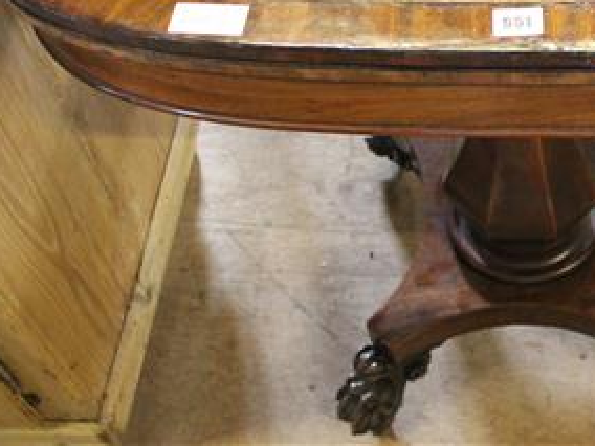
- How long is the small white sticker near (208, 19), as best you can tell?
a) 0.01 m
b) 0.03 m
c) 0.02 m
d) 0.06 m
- d
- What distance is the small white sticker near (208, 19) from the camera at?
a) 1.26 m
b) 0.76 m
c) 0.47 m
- a
